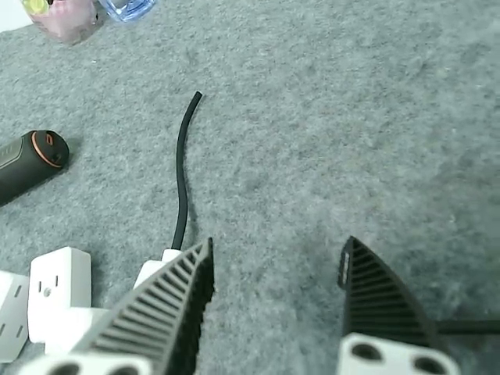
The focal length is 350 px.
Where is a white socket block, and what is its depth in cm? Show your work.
Location: (12, 284)
Edge pixels: (14, 274), (14, 359)
Span in pixels = 359 - 274 = 85 px
Actual span ≈ 5.2 cm
Distance = focal length × actual span / span in pixels = 350 × 5.2 / 85 = 21.4 cm
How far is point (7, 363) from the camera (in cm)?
21.4
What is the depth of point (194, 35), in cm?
31.5
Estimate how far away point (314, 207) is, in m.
0.192
